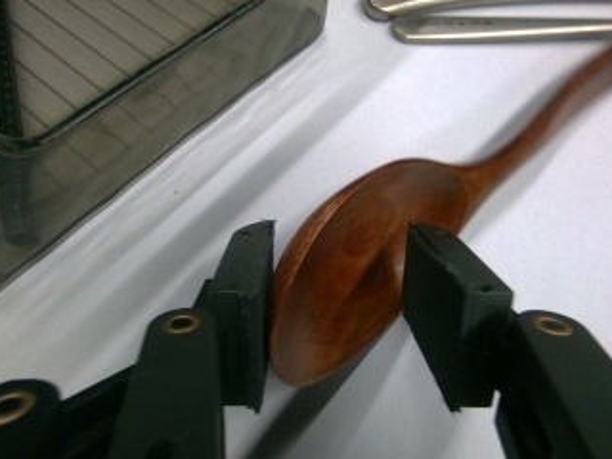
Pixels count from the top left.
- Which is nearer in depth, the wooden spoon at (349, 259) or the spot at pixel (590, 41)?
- the wooden spoon at (349, 259)
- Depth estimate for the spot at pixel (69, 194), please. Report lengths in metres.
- 0.103m
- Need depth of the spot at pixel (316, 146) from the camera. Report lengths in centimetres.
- 13.5cm
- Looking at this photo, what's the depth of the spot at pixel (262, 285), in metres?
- 0.075m
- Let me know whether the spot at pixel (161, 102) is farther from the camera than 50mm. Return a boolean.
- true
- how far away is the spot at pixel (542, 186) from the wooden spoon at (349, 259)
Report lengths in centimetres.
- 8.5cm
